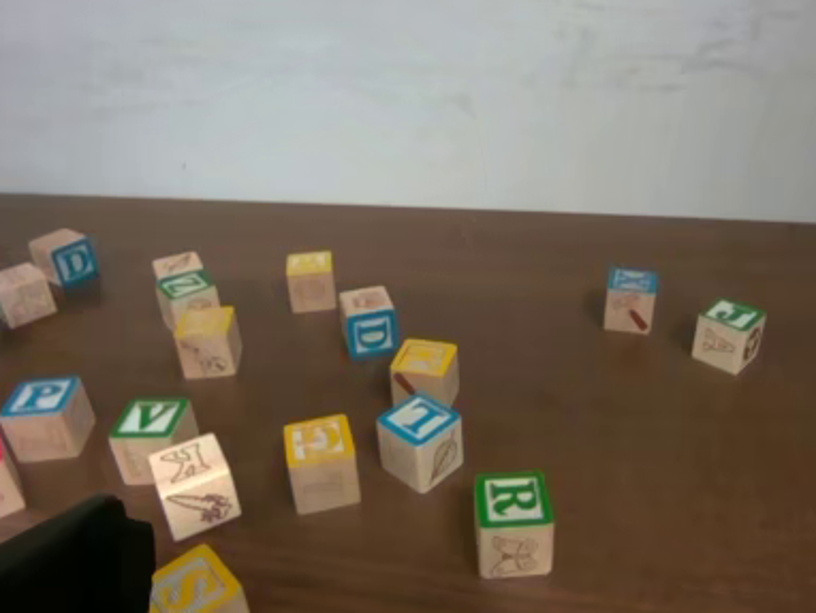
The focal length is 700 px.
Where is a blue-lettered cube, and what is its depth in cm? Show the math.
Position in the image: (421, 426)
Endpoints: (420, 396), (420, 492)
Span in pixels = 492 - 396 = 96 px
Real span ≈ 4.6 cm
Distance from the camera = focal length · real span / span in pixels = 700 · 4.6 / 96 = 33.5 cm
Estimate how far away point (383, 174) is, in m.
0.641
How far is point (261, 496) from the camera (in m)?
0.333
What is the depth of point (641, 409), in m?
0.389
